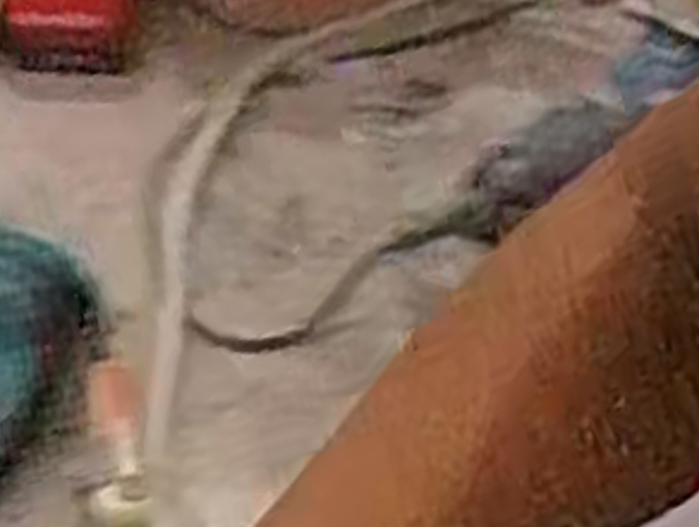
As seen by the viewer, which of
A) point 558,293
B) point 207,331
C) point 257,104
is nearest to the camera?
point 558,293

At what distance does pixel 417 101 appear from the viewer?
3.565 ft

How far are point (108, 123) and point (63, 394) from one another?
9.10 inches

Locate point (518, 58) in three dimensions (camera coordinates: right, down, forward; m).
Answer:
(0.114, -0.138, 1.101)

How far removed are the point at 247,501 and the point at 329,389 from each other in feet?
0.300

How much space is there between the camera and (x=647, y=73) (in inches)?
39.22

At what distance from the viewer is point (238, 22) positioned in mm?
1138

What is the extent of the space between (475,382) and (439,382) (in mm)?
10

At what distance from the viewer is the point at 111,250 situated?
98.3 cm

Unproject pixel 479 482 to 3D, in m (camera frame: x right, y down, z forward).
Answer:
(0.038, 0.064, 0.483)

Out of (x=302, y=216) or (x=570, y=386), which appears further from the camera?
(x=302, y=216)

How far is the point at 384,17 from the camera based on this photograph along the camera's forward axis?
3.724 feet

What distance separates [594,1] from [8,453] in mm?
512

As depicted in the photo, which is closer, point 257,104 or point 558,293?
point 558,293

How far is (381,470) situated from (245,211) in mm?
545

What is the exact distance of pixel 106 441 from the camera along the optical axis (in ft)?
2.944

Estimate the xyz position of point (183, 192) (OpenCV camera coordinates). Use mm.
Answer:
(-106, -45, 1023)

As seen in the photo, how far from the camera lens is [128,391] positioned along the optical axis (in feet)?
3.027

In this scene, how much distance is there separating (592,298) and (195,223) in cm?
55.8

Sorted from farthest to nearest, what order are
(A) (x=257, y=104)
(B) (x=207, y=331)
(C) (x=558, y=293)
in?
(A) (x=257, y=104) > (B) (x=207, y=331) > (C) (x=558, y=293)

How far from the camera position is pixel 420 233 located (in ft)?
3.283

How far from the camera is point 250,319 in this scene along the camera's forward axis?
3.147 feet

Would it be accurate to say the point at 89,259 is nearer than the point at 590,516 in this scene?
No
